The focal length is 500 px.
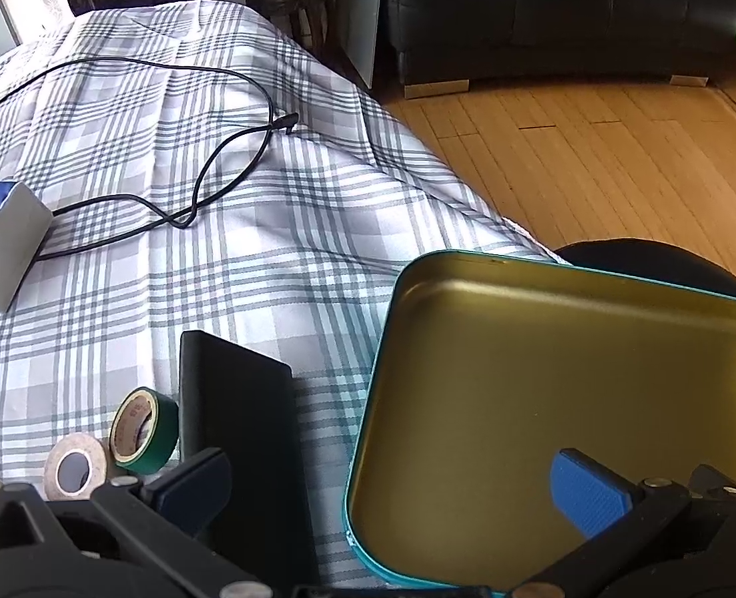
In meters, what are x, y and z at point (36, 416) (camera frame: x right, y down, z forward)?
(-0.227, 0.076, 0.278)

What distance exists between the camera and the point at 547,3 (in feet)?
2.859

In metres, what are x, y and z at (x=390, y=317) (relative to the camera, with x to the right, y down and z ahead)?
(0.013, 0.010, 0.287)

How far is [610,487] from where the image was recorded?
9.4 cm

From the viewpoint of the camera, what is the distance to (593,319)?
0.306 metres

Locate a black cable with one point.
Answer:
(201,184)

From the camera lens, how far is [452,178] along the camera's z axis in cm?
47.7

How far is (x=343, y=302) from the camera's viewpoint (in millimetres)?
329

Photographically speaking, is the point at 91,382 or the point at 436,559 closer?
the point at 436,559

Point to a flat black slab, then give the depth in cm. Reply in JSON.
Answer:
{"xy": [243, 417], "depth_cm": 22.7}

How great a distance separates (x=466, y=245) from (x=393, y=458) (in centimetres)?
17.3

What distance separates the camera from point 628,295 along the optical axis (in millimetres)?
303

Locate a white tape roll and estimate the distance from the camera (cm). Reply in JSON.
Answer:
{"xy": [71, 468], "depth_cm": 23.5}

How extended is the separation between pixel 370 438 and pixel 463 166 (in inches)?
31.04

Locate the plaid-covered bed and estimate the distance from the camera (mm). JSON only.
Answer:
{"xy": [195, 237], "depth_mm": 353}

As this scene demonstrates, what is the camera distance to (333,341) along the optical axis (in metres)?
0.306

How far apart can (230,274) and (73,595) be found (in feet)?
0.951

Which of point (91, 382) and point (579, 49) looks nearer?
point (91, 382)

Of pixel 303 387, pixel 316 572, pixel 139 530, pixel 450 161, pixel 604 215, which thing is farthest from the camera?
pixel 450 161

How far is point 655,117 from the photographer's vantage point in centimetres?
104.5

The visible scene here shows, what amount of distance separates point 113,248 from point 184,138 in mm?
131

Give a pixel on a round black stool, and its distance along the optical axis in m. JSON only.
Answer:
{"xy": [661, 265], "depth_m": 0.437}
